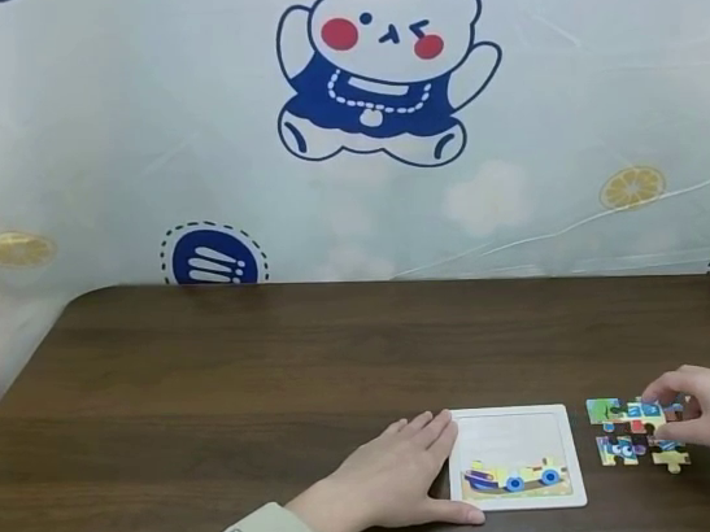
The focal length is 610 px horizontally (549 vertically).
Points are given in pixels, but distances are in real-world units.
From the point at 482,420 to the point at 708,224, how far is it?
1.139ft

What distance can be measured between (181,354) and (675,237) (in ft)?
1.81

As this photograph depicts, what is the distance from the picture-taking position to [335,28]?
522 mm

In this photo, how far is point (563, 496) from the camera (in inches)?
17.93

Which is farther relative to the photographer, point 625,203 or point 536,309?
point 536,309

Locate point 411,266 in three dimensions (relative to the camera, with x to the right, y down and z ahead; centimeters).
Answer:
(6.7, 0.0, 71.8)

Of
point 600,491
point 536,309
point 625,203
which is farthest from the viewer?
point 536,309

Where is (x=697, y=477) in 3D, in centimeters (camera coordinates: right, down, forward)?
(28.7, 19.6, 45.9)

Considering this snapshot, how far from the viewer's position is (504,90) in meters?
0.55

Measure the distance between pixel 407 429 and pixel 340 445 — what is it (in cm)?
6.4

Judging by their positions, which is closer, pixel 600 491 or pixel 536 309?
pixel 600 491

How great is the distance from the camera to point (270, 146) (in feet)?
2.03

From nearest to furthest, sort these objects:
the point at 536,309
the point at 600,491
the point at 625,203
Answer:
the point at 600,491 < the point at 625,203 < the point at 536,309

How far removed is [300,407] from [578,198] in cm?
36.3

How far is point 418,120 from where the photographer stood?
57.6cm

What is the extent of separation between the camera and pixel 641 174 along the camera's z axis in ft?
1.90

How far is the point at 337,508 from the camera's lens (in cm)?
39.1

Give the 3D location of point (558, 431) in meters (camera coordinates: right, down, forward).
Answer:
(0.178, 0.161, 0.506)

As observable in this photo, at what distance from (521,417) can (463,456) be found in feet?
0.23

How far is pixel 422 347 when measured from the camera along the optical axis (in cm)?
62.9

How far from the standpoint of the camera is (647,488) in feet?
1.50

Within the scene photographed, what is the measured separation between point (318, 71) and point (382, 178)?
126 mm
